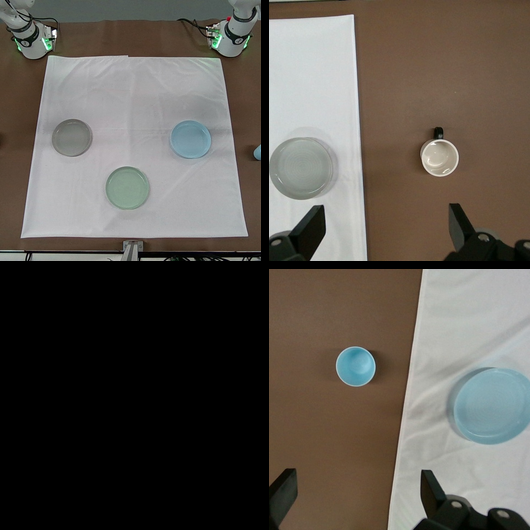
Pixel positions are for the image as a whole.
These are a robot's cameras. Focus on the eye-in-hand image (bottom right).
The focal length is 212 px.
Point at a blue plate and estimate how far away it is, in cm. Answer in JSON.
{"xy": [493, 405], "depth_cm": 49.6}
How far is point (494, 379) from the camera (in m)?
0.480
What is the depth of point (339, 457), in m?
0.557
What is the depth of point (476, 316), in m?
0.450
